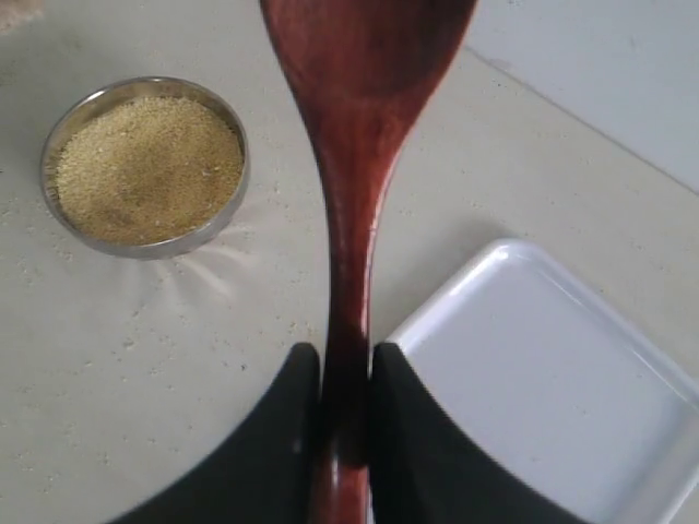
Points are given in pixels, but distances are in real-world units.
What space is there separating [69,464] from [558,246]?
379 mm

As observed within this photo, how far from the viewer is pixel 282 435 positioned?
0.263 feet

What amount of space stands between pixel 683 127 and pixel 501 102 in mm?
142

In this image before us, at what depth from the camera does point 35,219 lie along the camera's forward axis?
416mm

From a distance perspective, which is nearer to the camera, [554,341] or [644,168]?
[554,341]

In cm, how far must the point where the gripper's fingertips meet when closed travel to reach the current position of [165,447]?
28.0

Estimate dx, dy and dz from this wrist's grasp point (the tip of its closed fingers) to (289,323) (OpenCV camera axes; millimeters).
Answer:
(-41, 29, 270)

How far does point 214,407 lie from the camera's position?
1.194 feet

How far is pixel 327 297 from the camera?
1.313 feet

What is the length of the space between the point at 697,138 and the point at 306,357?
0.426 m

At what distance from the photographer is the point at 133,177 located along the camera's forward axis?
392 millimetres

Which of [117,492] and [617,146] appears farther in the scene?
[617,146]

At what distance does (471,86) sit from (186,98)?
250mm

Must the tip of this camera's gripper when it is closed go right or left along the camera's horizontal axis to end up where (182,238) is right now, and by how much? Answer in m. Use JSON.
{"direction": "left", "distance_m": 0.104}

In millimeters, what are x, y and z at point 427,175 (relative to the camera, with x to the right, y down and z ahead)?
(66, -53, 448)

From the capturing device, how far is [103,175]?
384mm

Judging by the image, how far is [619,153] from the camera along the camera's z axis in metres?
0.466

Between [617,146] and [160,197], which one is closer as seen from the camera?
[160,197]

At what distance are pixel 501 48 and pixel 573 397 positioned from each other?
0.978 ft

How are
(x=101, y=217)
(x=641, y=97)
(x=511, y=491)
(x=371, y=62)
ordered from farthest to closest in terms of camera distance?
(x=641, y=97) → (x=101, y=217) → (x=371, y=62) → (x=511, y=491)

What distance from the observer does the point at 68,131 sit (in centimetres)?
38.1

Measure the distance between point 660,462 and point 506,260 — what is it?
16.6cm

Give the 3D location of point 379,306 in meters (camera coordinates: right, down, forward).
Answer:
(0.024, 0.050, 0.399)

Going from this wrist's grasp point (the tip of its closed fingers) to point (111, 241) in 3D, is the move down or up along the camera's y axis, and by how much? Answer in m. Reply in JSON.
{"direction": "up", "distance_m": 0.030}

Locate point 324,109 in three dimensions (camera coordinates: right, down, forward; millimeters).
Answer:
(-4, -24, 101)

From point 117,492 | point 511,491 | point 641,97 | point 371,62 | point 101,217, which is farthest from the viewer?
point 641,97

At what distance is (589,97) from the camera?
1.492 feet
